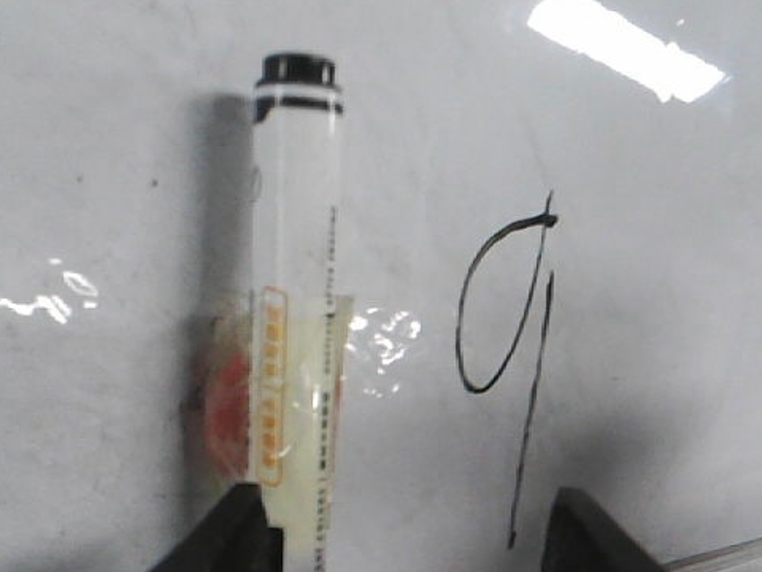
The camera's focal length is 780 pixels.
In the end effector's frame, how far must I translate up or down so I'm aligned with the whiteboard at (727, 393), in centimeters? down: 5.4 cm
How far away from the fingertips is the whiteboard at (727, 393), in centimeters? roughly 20.5 cm
